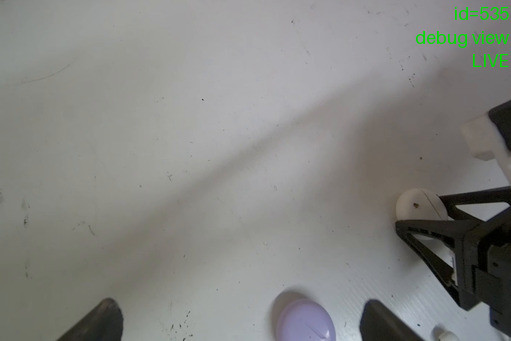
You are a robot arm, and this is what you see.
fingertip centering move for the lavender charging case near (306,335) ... 5.2cm to the right, then 11.1cm down
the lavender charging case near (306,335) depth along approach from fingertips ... 6.0cm
